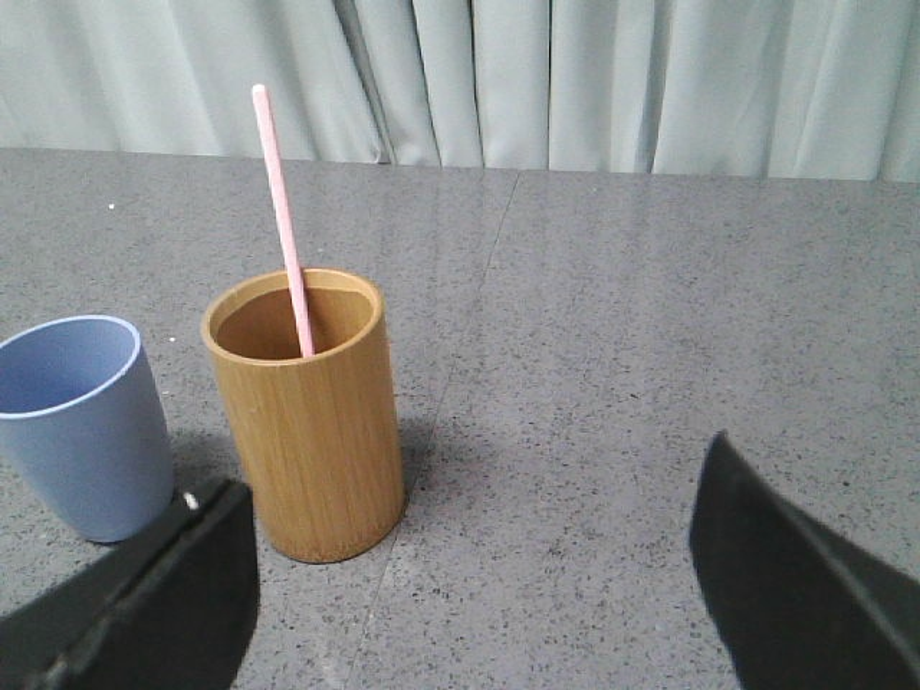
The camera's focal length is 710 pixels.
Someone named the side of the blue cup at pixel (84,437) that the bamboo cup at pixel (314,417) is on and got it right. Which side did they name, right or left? right
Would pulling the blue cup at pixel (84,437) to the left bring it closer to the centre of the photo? no
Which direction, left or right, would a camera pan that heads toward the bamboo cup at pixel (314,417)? left
